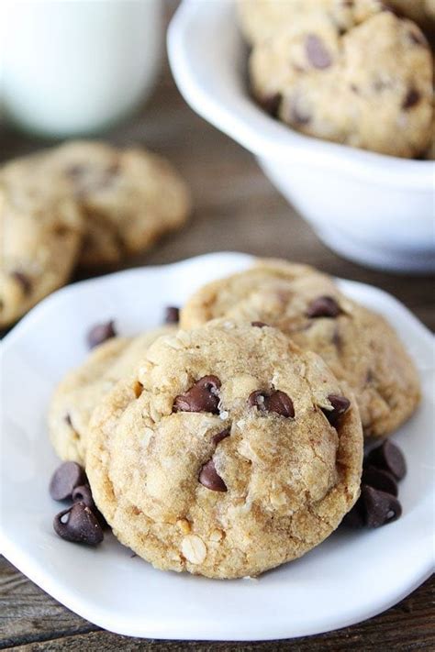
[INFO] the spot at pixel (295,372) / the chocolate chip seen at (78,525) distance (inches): 2.2
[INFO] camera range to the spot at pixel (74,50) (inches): 15.7
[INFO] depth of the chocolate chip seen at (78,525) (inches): 10.7
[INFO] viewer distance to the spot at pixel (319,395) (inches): 10.7
